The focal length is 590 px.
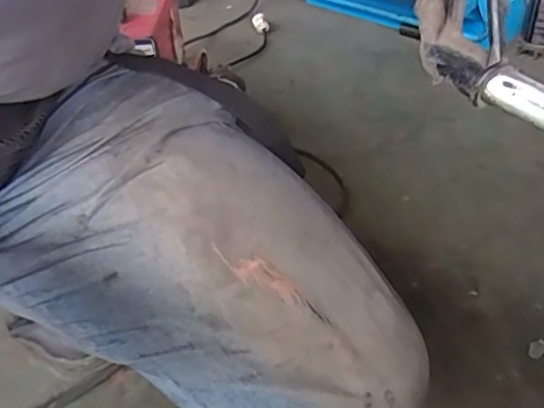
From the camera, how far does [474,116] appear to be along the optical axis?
3.429 ft

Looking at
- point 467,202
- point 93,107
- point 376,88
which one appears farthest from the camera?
point 376,88

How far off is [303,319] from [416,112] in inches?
29.78

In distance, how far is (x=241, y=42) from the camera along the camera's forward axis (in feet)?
4.408

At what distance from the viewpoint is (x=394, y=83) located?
1.166 meters

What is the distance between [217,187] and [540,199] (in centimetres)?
62.3

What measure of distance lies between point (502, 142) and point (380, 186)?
10.24 inches

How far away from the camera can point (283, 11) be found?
1543 mm

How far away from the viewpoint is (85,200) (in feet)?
1.289

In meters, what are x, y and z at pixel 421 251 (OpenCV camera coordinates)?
(0.198, 0.062, 0.768)

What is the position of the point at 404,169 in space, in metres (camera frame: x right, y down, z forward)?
(0.212, -0.055, 0.927)

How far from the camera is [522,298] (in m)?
0.679

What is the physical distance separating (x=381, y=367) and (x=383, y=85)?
2.874 feet

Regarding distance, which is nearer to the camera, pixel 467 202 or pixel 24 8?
pixel 24 8

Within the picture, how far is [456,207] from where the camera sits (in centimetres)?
86.1

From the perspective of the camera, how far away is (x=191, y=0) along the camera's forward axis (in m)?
1.545

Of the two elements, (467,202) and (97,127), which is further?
(467,202)

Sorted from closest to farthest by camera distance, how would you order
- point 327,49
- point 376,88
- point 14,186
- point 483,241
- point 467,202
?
1. point 14,186
2. point 483,241
3. point 467,202
4. point 376,88
5. point 327,49

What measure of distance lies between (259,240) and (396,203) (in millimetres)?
510

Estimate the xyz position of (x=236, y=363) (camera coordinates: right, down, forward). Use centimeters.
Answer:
(-2.2, 9.9, 36.9)

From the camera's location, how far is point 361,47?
1.313 m

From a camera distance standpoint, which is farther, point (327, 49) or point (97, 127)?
point (327, 49)

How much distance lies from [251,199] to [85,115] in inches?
5.44
